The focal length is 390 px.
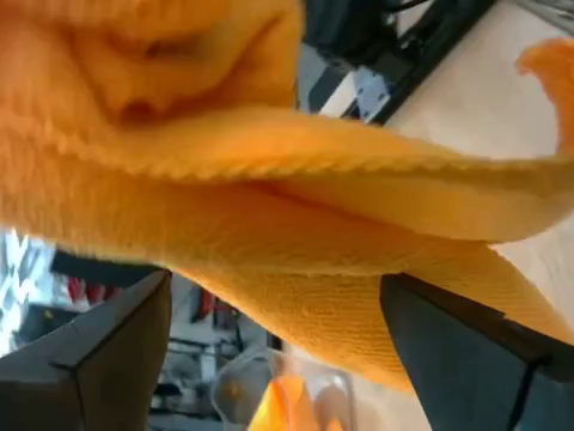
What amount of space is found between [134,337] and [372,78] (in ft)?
1.693

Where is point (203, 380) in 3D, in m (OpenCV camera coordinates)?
(-0.604, 1.192, 2.741)

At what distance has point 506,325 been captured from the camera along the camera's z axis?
0.240 ft

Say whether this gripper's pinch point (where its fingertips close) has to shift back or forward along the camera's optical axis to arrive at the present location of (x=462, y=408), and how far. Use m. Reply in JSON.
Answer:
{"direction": "back", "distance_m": 0.030}

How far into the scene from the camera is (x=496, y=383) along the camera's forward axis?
0.233 feet

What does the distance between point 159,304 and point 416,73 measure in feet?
1.505

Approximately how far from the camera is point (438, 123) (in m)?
0.427

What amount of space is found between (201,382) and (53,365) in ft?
9.924

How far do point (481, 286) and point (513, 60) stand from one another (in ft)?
1.092

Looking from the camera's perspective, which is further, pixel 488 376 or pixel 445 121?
pixel 445 121

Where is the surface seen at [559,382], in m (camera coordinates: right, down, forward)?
(0.039, 0.024, 0.059)

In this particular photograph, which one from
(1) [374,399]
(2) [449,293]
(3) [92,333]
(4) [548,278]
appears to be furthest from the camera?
(1) [374,399]

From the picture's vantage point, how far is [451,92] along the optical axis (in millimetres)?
423

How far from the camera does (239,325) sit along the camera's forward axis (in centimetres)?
280.8

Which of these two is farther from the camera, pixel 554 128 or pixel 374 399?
pixel 374 399

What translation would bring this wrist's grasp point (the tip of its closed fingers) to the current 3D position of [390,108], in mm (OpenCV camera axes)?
(127, -153, 386)

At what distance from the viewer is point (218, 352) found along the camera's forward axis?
2674 millimetres

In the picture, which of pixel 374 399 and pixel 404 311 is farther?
pixel 374 399

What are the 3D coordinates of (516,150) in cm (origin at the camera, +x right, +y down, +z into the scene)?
(18.8, -5.4, 33.6)

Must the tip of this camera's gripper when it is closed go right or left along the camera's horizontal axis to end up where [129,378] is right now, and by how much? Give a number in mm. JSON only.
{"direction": "left", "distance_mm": 30}

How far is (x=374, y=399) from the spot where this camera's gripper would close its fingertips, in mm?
353

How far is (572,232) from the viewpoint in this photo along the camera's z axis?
28.2 centimetres

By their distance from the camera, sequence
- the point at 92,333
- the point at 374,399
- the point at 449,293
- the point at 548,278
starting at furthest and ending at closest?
the point at 374,399
the point at 548,278
the point at 449,293
the point at 92,333

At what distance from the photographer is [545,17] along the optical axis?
0.345m

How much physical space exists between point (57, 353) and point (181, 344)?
327.9cm

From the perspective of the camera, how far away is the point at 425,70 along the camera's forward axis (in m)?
0.460

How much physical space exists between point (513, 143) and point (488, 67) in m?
0.092
